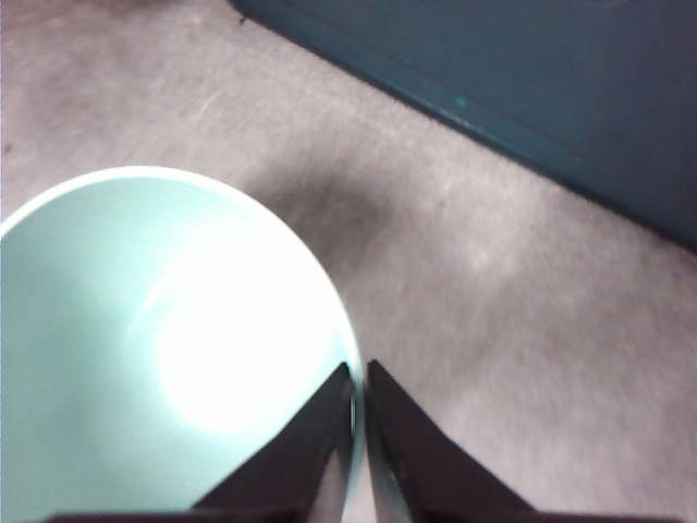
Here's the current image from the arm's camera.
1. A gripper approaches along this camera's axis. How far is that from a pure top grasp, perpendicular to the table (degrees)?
12
